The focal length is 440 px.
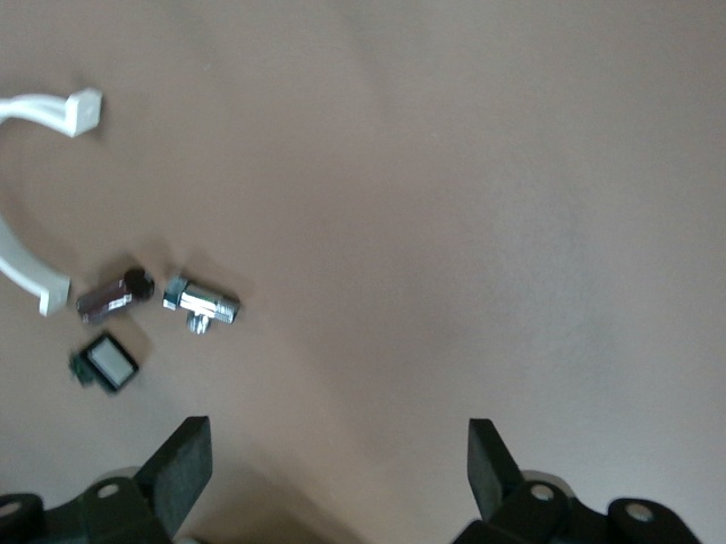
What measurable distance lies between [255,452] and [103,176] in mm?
304

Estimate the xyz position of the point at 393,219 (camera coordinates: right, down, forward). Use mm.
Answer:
(19, -41, 316)

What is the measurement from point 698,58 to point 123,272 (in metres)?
0.431

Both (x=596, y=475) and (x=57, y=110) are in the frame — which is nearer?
(x=57, y=110)

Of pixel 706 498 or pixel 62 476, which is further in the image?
pixel 62 476

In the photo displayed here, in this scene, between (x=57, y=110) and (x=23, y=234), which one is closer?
(x=57, y=110)

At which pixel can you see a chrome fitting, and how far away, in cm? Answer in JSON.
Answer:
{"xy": [201, 303], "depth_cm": 35.6}

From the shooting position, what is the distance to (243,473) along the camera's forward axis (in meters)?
0.480

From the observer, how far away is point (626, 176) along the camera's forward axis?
0.913 ft

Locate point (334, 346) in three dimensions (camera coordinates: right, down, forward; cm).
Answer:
(-2.8, 6.0, 37.8)

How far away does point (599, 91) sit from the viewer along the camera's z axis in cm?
25.8

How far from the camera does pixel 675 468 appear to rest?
1.271ft

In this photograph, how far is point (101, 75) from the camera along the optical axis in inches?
11.70

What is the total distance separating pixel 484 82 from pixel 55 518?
0.279m

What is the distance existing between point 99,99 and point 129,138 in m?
0.031

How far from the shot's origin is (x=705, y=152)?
265mm

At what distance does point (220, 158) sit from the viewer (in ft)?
1.026

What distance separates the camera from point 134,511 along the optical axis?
99 mm
